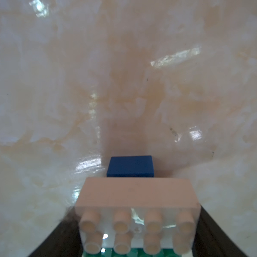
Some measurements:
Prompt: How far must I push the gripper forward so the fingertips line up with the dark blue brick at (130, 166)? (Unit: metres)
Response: 0.016 metres forward.

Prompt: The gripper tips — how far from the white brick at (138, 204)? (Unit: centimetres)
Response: 3.0 centimetres away.

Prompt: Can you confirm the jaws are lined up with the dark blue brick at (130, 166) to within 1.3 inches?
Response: yep

